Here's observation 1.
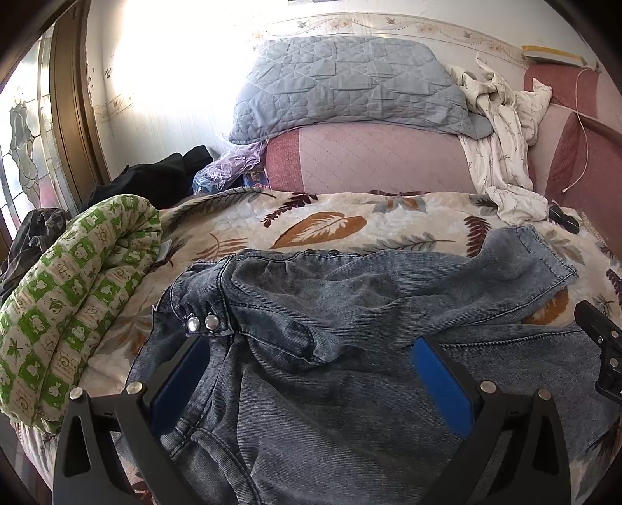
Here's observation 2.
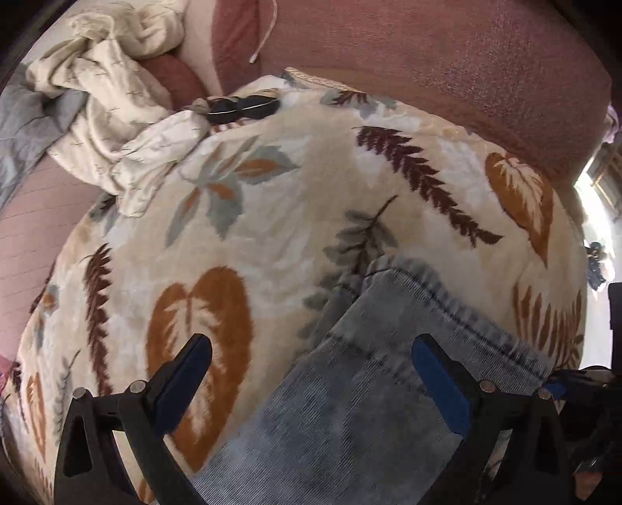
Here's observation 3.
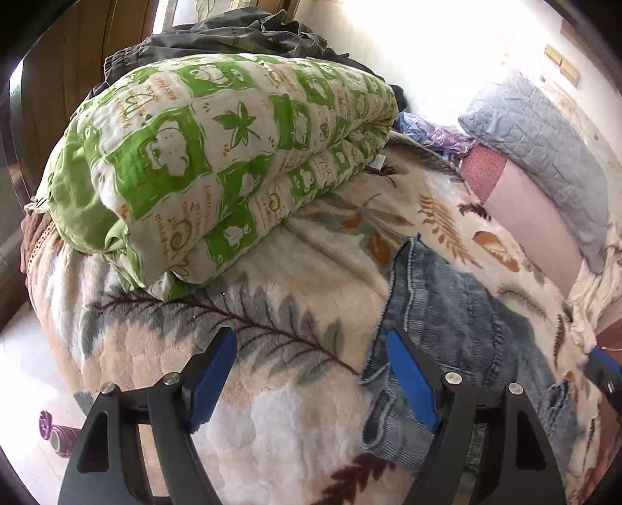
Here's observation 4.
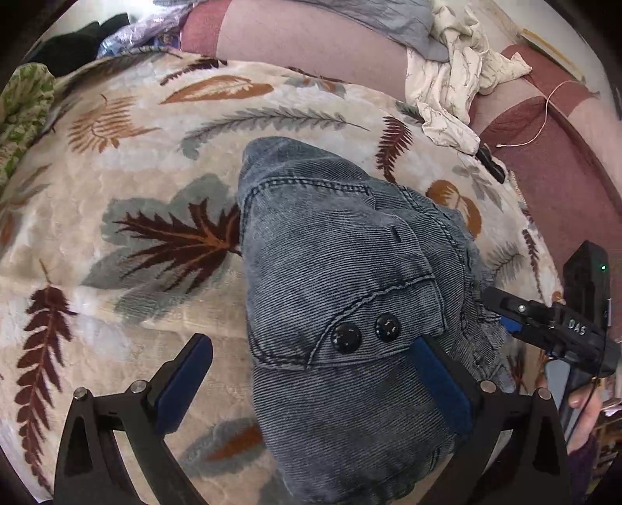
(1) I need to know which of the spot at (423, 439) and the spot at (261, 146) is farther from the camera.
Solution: spot at (261, 146)
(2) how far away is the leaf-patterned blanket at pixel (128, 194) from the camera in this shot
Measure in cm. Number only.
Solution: 15.6
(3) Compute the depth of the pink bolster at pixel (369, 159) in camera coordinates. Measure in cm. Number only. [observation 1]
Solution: 50.0
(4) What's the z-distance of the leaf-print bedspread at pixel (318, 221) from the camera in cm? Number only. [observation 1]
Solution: 44.6
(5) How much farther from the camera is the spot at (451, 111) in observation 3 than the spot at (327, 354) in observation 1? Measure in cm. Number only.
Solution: 39.3
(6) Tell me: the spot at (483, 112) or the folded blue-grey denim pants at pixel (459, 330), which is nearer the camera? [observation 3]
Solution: folded blue-grey denim pants at pixel (459, 330)
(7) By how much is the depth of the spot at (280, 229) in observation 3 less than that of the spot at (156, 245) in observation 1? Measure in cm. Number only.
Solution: 17.4
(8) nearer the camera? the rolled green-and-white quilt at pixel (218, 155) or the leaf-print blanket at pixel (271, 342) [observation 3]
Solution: rolled green-and-white quilt
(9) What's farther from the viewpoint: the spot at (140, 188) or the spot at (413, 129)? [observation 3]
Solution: spot at (413, 129)
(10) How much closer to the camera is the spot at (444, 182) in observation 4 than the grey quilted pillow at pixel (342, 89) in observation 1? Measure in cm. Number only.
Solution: 10.2
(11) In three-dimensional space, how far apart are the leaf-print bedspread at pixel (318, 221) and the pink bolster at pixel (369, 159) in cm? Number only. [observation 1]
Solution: 21.0
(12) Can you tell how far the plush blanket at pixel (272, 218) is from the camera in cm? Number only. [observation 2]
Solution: 21.6
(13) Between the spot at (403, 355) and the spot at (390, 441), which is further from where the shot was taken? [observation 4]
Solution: spot at (403, 355)
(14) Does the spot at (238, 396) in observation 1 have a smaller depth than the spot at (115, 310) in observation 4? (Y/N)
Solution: N
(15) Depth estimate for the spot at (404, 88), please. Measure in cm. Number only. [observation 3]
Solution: 65.3
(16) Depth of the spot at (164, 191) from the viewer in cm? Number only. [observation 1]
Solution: 54.3
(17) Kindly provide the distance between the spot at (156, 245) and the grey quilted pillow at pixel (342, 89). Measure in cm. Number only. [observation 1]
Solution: 51.8
